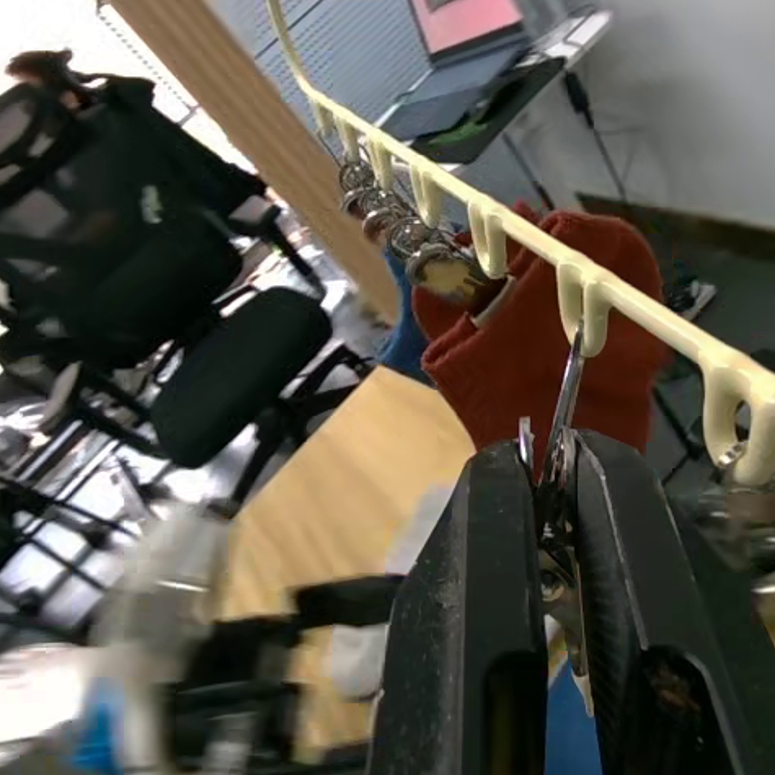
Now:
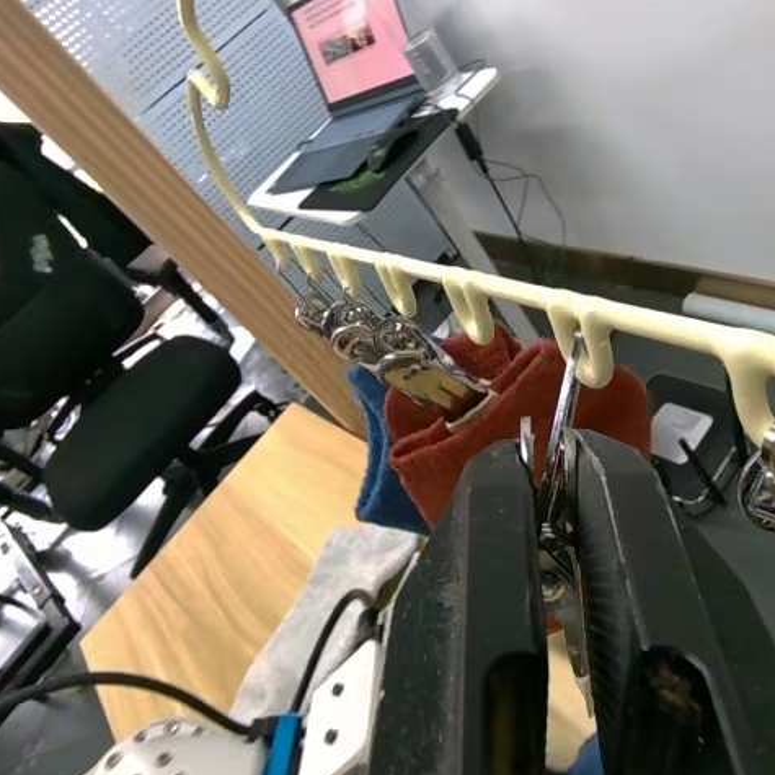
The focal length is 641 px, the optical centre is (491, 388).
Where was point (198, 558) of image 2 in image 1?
[295, 504]
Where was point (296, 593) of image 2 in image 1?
[388, 544]
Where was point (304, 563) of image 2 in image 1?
[397, 516]
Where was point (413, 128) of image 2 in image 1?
[518, 77]
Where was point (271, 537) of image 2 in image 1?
[366, 488]
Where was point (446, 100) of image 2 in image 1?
[553, 48]
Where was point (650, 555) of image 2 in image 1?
on the gripper
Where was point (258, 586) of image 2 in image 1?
[353, 536]
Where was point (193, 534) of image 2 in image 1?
[290, 481]
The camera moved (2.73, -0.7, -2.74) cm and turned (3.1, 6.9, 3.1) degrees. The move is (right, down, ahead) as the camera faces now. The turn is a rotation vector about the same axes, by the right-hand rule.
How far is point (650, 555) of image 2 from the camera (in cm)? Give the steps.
In image 1: it moves with the camera, so can't triangulate
Depth ≈ 6.7 cm
